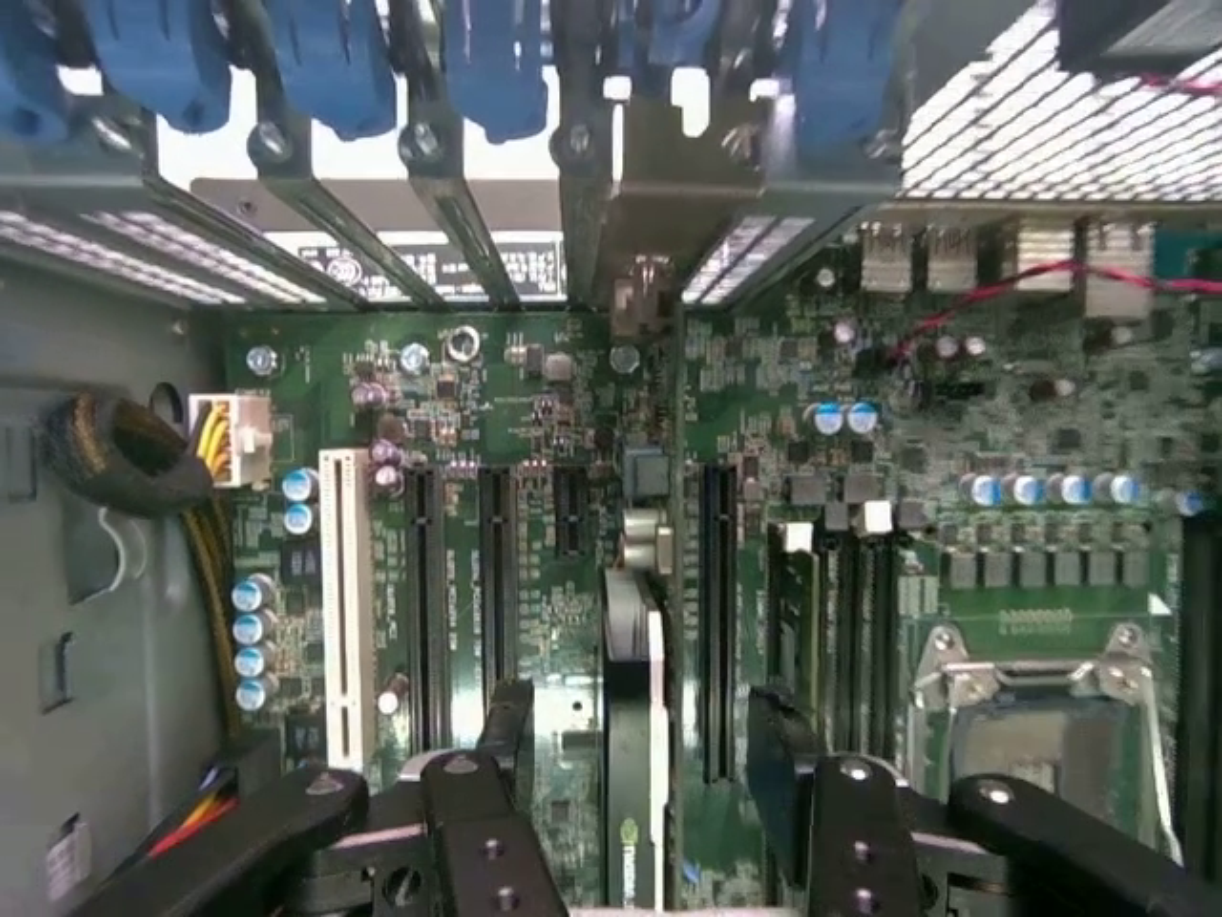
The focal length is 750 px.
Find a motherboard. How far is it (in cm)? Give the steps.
Pixel: (905, 516)
Endpoints: (238, 609), (1180, 553)
Size in pixels = sqrt((1180 - 238)^2 + (609 - 553)^2) = 944 px
Real size ≈ 27.0 cm
Depth = focal length * real size / size in pixels = 750 * 27.0 / 944 = 21.5 cm
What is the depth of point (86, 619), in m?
0.160
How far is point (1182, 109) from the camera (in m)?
0.122
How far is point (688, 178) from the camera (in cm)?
10.1
